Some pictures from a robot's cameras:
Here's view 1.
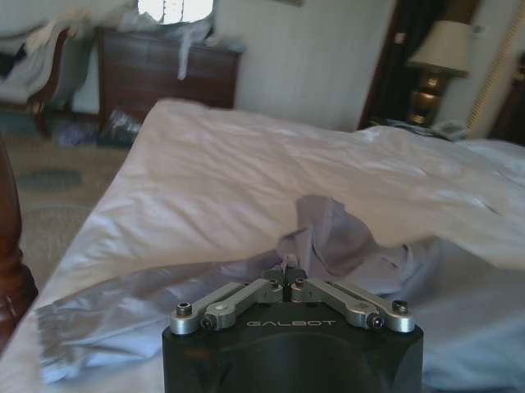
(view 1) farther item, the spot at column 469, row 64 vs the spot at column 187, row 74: the spot at column 187, row 74
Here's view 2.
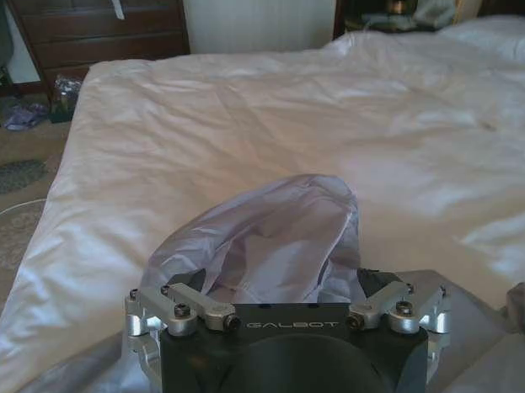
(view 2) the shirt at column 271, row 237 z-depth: 1.3 feet
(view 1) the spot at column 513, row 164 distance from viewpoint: 5.2 feet
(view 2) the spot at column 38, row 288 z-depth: 1.5 feet
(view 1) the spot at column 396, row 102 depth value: 11.7 feet
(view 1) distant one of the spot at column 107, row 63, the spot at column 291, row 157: the spot at column 107, row 63
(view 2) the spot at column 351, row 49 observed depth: 5.0 feet
